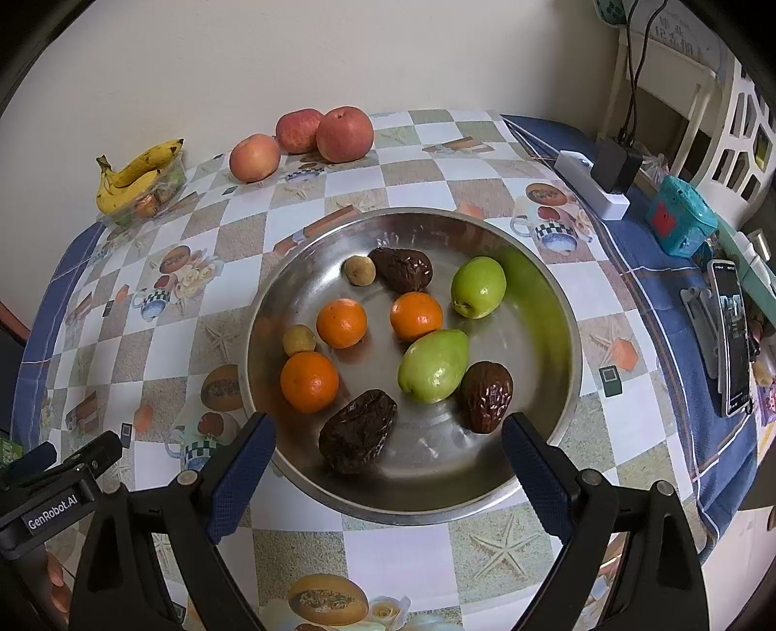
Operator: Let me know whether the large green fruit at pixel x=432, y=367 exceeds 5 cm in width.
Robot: no
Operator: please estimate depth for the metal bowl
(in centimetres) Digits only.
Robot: 16.7
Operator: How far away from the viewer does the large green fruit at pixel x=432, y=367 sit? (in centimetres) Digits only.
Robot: 16.8
